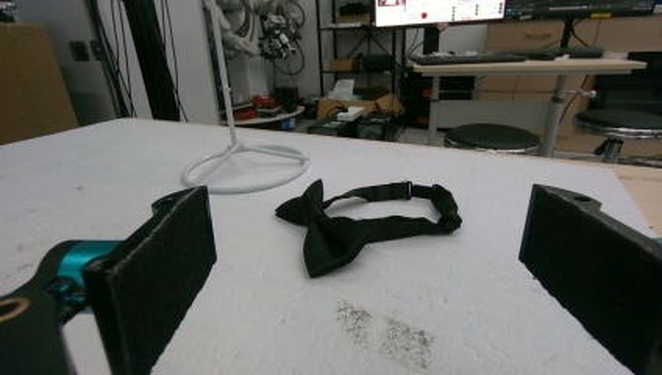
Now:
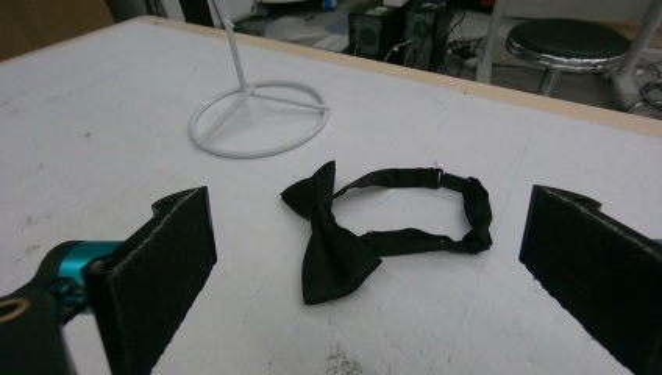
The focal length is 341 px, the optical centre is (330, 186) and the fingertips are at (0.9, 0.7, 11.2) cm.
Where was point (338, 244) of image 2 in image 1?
[333, 228]
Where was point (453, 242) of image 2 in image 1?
[431, 224]
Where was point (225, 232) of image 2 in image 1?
[226, 239]
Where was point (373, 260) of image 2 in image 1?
[367, 231]
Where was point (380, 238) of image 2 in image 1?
[369, 222]
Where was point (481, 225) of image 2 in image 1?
[450, 210]
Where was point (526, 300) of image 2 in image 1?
[499, 258]
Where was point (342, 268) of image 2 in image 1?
[339, 243]
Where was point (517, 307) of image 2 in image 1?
[492, 262]
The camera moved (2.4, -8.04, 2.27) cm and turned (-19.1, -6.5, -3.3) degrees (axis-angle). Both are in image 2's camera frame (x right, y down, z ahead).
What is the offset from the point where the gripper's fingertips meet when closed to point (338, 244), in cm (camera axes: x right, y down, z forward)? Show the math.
Same point in image 1: (333, 228)
Lens distortion: small
Without the rotation = (333, 228) rotated by (19.1, 6.5, 3.3) degrees = (373, 114)
Disparity in y = 114 - 244 = -130 px
Pixels from centre = 114 - 186 = -72 px
Depth = (focal length · move down - pixels from centre · move ahead) / disparity = (341 · (-8.04) - (-72) · 2.27) / (-130) = (-2741.64 - (-163.44)) / (-130) = -2578.2 / (-130) = 19.8 cm
Right of the camera = (x - centre x) · depth / focal length = (338 - 330) · 19.8 / 341 = 0.5 cm
Down from the camera = (y - centre y) · depth / focal length = (244 - 186) · 19.8 / 341 = 3.4 cm
Offset = (right, down, depth) - fingertips = (0.5, 3.4, 19.8) - (0.9, 0.7, 11.2) = (-0.4, 2.7, 8.6) cm
If I closed now, would that point be between the fingertips? no
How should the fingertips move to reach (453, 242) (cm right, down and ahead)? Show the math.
Same point in image 1: (431, 224)
Lens distortion: small
Without the rotation = (431, 224) rotated by (19.1, 6.5, 3.3) degrees = (478, 115)
Disparity in y = 115 - 242 = -127 px
Pixels from centre = 115 - 186 = -71 px
Depth = (focal length · move down - pixels from centre · move ahead) / disparity = (341 · (-8.04) - (-71) · 2.27) / (-127) = (-2741.64 - (-161.17)) / (-127) = -2580.47 / (-127) = 20.3 cm
Right of the camera = (x - centre x) · depth / focal length = (453 - 330) · 20.3 / 341 = 7.3 cm
Down from the camera = (y - centre y) · depth / focal length = (242 - 186) · 20.3 / 341 = 3.3 cm
Offset = (right, down, depth) - fingertips = (7.3, 3.3, 20.3) - (0.9, 0.7, 11.2) = (6.4, 2.6, 9.1) cm
If I closed now, would that point be between the fingertips? no
